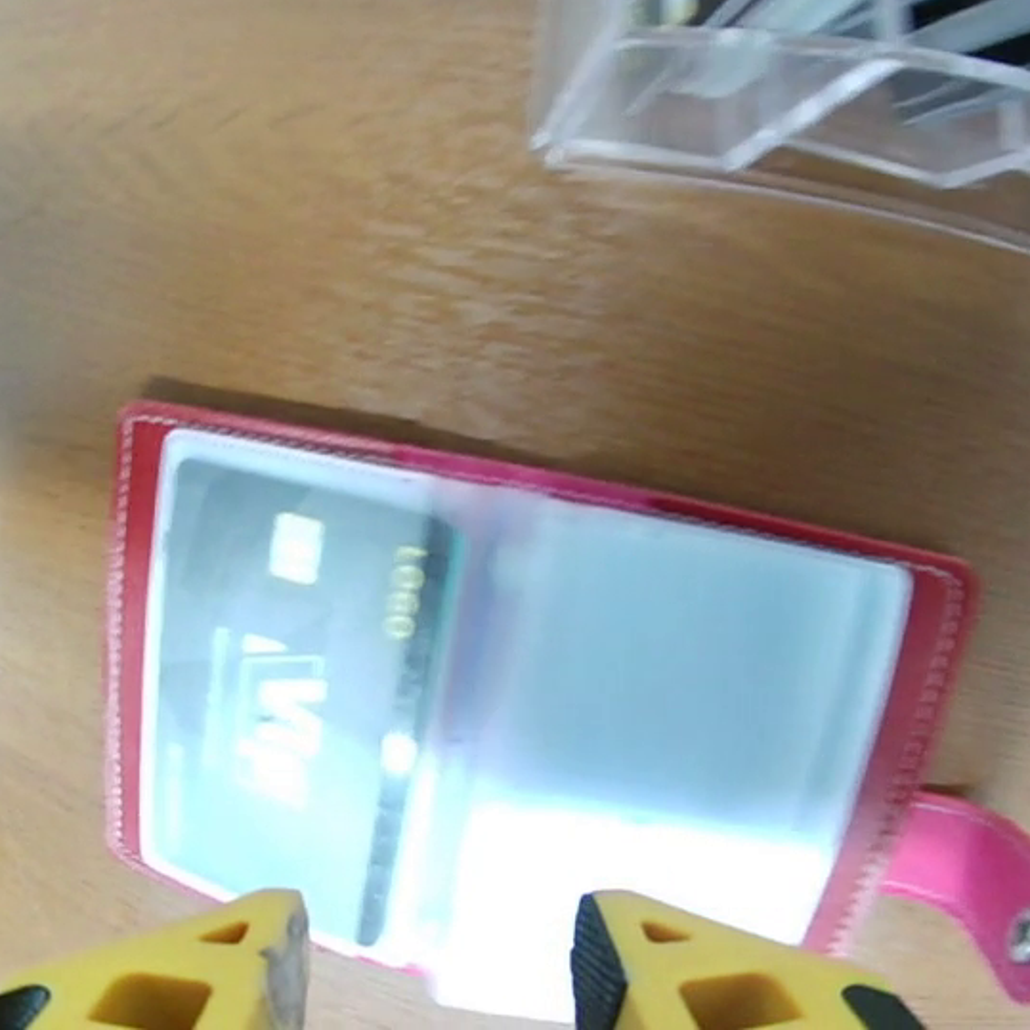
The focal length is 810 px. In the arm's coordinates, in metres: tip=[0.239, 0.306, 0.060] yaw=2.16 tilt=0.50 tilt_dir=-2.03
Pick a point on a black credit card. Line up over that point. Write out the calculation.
Black credit card: at (274, 709)
Spot straight below the gripper: (555, 770)
Error right in the image ≈ -0.053 m
Error up in the image ≈ 0.007 m
Image right, in the arm's axes = (cos(yaw), sin(yaw)) = (cos(2.16), sin(2.16)) = (-0.556, 0.831)
Image up, in the arm's axes = (-sin(yaw), cos(yaw)) = (-0.831, -0.556)
Move = error right * image right + error up * image up = -0.053 * (-0.556, 0.831) + 0.007 * (-0.831, -0.556) = (0.024, -0.048) m
Goal = tip + move = (0.239, 0.306) + (0.024, -0.048) = (0.263, 0.258) m
Distance to move = sqrt(0.024^2 + (-0.048)^2) = 0.054 m
Already lined up (within 0.02 m)? 0.054 >= 0.02, so no
